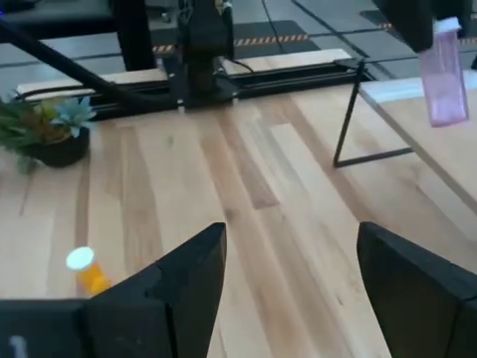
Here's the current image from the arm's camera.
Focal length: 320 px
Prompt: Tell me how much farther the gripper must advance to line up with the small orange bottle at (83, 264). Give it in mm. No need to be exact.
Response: 175

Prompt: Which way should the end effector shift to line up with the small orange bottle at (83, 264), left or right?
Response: left

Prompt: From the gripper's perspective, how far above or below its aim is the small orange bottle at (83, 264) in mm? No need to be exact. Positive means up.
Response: -135

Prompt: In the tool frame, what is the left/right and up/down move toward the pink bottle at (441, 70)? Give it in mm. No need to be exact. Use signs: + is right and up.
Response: 100, 50

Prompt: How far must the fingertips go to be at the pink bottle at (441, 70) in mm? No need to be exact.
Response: 161

